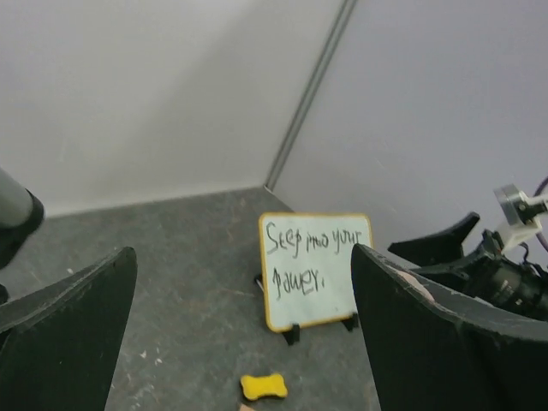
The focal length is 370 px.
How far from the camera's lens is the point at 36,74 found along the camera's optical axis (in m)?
0.561

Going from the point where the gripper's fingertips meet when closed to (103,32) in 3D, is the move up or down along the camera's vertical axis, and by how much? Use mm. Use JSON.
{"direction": "up", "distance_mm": 309}

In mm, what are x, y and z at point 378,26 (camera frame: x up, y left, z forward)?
(428, -248, 900)

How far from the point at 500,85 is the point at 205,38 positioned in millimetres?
590

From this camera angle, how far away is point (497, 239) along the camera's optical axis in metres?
0.444

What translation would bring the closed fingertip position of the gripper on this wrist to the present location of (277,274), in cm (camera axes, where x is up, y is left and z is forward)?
(-10.6, -1.9, 52.4)

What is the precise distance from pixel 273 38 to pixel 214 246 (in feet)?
1.625

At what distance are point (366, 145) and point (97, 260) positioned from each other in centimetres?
68.7

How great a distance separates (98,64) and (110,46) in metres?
0.038

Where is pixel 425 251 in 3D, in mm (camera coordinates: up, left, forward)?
(-64, -210, 534)

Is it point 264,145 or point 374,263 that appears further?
point 264,145

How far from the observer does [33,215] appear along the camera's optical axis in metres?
0.230

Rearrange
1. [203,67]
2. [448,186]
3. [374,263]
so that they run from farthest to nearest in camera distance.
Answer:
[448,186] > [203,67] > [374,263]

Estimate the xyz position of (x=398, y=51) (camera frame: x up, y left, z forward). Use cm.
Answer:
(35.6, -28.6, 87.7)

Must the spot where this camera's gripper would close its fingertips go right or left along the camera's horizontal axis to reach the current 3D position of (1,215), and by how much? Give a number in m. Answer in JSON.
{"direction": "left", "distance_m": 0.147}

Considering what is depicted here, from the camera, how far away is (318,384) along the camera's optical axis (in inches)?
24.43

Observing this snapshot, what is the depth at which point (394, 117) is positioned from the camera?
907 millimetres

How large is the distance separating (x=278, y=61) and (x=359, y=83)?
0.212m

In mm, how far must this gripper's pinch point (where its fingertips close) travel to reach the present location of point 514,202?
383

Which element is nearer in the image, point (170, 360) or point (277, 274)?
point (170, 360)

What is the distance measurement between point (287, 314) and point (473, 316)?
0.613m

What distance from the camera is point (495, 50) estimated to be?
0.755 metres

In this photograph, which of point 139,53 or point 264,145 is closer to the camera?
point 139,53

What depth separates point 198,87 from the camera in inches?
31.18

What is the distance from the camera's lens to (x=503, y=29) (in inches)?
29.23

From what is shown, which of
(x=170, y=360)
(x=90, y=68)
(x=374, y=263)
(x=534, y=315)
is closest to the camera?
(x=374, y=263)

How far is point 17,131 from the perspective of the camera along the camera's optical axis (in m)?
0.589
